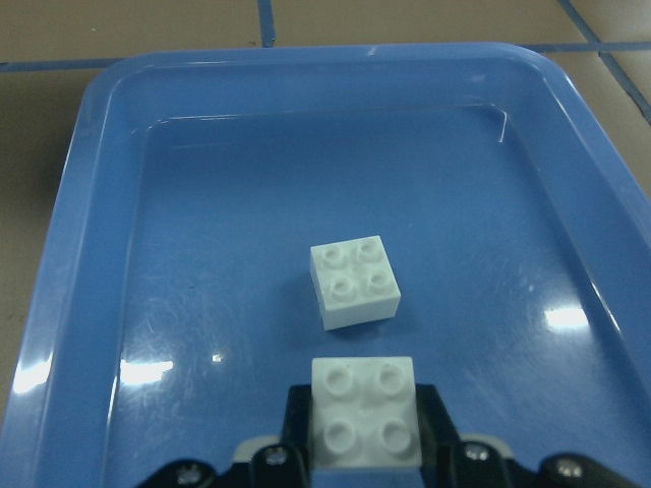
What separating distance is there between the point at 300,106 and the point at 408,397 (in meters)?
0.193

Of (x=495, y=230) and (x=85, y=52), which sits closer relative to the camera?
(x=495, y=230)

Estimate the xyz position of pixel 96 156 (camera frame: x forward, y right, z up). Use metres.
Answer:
(0.219, -0.107, 0.041)

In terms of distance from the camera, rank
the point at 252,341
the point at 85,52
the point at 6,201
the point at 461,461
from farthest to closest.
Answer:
the point at 85,52 → the point at 6,201 → the point at 252,341 → the point at 461,461

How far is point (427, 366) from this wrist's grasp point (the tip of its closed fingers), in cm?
4.9

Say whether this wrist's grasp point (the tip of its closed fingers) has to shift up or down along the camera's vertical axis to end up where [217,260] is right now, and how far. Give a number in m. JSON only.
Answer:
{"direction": "up", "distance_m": 0.050}

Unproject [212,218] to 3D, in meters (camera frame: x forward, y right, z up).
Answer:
(0.239, -0.058, 0.013)

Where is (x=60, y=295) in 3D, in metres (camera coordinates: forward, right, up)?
(0.178, -0.101, -0.019)

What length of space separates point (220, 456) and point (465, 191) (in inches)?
6.95

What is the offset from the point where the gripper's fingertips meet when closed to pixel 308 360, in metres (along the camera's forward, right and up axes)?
(0.038, -0.020, 0.009)

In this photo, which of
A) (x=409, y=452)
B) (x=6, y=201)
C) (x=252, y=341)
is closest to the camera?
(x=409, y=452)

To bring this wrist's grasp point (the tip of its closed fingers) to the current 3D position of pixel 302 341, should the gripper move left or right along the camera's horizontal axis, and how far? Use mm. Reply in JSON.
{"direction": "left", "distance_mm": 22}

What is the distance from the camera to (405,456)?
13.7 centimetres

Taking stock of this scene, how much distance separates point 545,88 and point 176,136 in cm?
21.2

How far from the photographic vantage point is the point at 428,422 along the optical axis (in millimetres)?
133

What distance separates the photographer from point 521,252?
0.770ft

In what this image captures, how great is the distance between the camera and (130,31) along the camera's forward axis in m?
0.331

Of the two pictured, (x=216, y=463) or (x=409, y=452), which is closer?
(x=409, y=452)

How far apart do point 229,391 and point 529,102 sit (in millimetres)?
232

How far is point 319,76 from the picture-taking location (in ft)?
0.894

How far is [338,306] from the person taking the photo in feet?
0.628

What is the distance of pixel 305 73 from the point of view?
0.886 ft

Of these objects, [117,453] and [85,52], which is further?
[85,52]

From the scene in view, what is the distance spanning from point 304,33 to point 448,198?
173 millimetres

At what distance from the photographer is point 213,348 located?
0.199 metres

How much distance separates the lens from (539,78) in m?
0.273

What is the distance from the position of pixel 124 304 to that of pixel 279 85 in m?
0.148
